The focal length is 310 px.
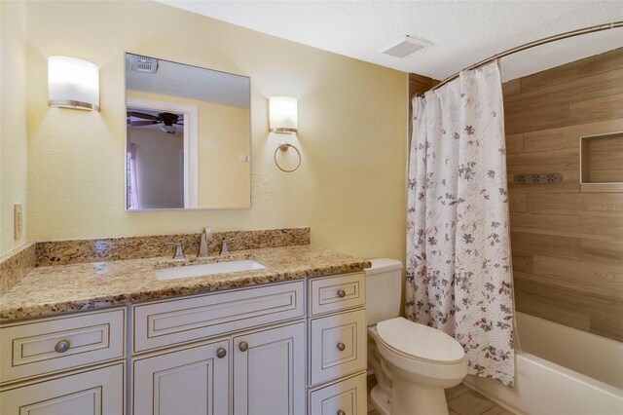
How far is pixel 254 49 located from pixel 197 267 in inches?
50.0

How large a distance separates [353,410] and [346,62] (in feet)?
6.76

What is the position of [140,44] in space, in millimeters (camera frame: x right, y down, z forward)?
(-841, -803, 1525)

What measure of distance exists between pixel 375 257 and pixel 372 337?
0.57 m

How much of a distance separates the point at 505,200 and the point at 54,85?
7.48 feet

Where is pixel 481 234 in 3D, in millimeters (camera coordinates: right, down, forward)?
(1030, 162, 1879)

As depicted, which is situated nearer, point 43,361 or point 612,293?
point 43,361

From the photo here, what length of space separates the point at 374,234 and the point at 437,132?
85 cm

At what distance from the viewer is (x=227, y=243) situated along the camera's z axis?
171 cm

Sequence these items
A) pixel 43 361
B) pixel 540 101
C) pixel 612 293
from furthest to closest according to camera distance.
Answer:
pixel 540 101 → pixel 612 293 → pixel 43 361

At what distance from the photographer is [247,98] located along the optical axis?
1787 mm

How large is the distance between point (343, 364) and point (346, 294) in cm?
32

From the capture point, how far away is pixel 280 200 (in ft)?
6.23

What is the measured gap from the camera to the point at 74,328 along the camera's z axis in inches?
36.5

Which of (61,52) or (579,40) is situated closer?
(61,52)

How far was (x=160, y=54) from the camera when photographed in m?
1.57

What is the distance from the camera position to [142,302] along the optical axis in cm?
102

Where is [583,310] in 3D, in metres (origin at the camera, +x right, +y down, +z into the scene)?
(1.81, 0.68, 2.06)

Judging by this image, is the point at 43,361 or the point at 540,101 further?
the point at 540,101

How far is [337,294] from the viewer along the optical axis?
139 cm

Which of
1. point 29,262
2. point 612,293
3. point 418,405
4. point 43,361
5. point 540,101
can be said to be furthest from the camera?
point 540,101

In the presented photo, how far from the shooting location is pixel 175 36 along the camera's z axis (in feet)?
5.26

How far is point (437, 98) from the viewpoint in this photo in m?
2.21
